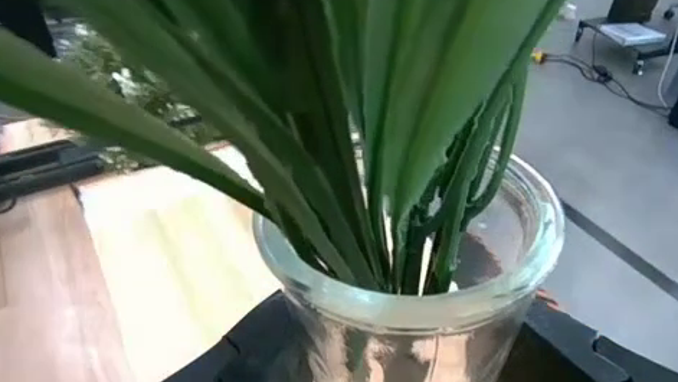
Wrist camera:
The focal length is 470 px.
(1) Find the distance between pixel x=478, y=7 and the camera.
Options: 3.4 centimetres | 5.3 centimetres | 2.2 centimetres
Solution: 5.3 centimetres
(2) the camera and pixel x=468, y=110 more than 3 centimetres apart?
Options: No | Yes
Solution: Yes
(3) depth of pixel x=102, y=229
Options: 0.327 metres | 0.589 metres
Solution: 0.327 metres
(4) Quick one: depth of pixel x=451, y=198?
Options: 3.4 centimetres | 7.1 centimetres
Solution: 7.1 centimetres
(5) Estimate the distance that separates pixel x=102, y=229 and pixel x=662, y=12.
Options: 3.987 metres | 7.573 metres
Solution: 3.987 metres
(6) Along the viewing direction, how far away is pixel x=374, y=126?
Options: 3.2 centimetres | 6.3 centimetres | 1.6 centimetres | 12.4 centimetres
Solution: 6.3 centimetres
